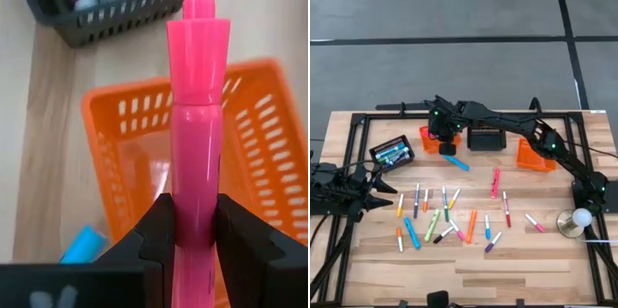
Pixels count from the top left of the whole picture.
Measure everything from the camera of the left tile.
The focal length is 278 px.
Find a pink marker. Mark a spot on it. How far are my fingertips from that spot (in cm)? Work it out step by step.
Where the fingertips would meet: pixel (193, 202), depth ≈ 10.9 cm
Pink marker: pixel (197, 111), depth ≈ 8.4 cm
Forward = object depth - fingertip depth = 8.4 - 10.9 = -2.5 cm
Right of the fingertips ≈ -0.1 cm
Down from the fingertips ≈ -3.2 cm
Total distance = sqrt(forward^2 + right^2 + down^2) = sqrt((-2.5)^2 + (-0.1)^2 + (-3.2)^2) = 4.1 cm
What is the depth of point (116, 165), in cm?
18.0
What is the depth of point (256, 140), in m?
0.18
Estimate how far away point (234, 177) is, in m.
0.20
